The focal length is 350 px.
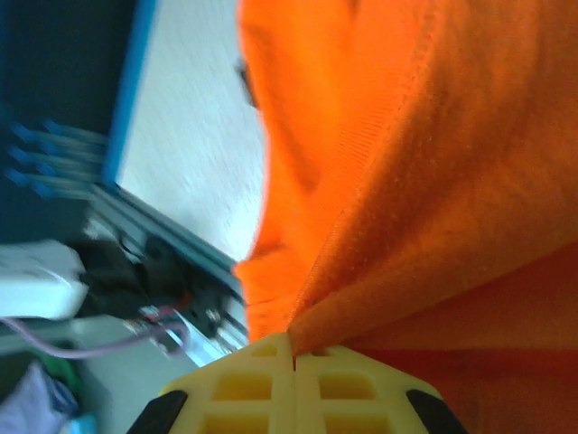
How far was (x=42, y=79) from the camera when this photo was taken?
1.859 ft

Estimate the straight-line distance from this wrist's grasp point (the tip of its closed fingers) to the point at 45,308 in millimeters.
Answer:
342

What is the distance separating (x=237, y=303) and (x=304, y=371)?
0.361 m

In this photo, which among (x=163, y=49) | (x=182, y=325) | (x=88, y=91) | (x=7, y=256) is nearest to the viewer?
(x=7, y=256)

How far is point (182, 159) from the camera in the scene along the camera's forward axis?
1.637ft

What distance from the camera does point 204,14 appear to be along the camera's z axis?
0.485 meters

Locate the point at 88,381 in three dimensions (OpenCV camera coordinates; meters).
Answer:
(-0.372, 0.296, 0.645)

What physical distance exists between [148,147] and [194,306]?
0.878 feet

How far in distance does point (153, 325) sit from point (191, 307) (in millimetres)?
60

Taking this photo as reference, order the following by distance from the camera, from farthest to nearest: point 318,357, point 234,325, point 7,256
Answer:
point 234,325, point 7,256, point 318,357

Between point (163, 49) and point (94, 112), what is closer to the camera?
point (163, 49)

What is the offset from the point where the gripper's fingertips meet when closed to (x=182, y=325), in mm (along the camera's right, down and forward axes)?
(-148, 108, 386)

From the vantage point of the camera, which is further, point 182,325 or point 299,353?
point 182,325

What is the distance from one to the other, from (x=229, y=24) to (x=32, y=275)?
36.5cm

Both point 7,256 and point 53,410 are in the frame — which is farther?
point 53,410

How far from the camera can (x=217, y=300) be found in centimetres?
43.0

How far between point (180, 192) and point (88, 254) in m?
0.155

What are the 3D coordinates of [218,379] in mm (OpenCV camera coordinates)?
(-14, 31, 68)

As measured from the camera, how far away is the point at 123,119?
62.4 cm

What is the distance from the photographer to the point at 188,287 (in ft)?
1.513

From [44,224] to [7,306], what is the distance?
0.387m

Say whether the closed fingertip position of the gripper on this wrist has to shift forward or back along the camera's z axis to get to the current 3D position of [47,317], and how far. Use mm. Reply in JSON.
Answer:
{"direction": "forward", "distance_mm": 247}

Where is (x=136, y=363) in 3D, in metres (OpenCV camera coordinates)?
(-0.241, 0.224, 0.550)

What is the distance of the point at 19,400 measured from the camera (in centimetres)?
64.9

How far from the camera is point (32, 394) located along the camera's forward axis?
64.3 centimetres

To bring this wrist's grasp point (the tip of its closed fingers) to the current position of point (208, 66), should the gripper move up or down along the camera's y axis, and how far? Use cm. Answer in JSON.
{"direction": "up", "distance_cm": 24.2}

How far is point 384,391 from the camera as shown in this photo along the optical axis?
0.208 ft
